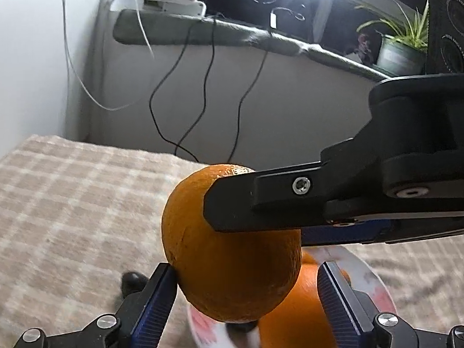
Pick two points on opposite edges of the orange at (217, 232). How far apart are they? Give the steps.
Physical size ≈ 6.8 cm
Endpoints: (178, 184), (276, 305)
Size in the image = √((276 − 178)² + (305 − 184)²) = 156 px
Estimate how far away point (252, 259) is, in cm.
10.2
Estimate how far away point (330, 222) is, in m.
0.071
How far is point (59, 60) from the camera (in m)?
0.377
